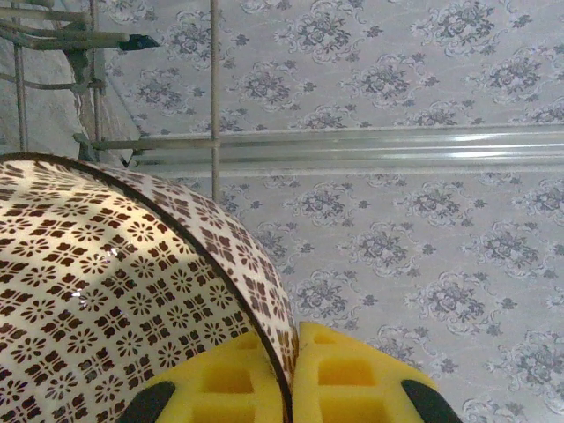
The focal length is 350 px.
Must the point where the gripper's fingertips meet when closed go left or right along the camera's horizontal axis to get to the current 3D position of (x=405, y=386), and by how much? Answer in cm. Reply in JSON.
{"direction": "right", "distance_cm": 2.1}

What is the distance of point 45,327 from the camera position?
11.5 centimetres

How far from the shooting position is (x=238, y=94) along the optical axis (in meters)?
0.397

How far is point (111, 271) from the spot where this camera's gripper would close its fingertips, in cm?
6.7

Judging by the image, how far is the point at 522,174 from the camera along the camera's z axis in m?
0.401

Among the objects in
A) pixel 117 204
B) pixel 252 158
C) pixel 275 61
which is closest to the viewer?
pixel 117 204

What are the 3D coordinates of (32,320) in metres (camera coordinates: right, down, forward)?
(-0.084, 0.036, 0.114)

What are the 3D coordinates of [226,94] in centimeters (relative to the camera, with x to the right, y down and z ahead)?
(-6.6, -13.6, 39.8)

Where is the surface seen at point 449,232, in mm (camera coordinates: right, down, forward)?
(181, 22, 372)

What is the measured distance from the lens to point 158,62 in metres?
0.370

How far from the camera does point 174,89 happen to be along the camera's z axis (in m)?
0.398

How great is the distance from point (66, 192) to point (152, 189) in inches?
1.82

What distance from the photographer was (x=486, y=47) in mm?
329

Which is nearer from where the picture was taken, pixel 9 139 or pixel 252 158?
pixel 9 139

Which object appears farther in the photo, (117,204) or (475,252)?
(475,252)

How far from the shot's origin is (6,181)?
0.083 metres

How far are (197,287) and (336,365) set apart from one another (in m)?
0.060

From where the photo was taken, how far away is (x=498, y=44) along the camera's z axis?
326 millimetres

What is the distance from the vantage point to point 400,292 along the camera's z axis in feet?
1.126

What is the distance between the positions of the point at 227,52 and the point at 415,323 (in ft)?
1.078

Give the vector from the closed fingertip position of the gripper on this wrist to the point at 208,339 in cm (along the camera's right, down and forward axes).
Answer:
(-2.6, 0.7, 2.1)

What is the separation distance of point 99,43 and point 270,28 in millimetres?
178

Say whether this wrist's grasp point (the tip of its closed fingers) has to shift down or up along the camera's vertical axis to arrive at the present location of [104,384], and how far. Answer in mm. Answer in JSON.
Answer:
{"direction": "down", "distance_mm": 24}

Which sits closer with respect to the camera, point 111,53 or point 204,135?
point 111,53

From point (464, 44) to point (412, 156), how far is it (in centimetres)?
13.0

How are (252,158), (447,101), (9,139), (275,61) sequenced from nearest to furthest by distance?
1. (9,139)
2. (275,61)
3. (447,101)
4. (252,158)

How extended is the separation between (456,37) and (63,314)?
37.5 centimetres
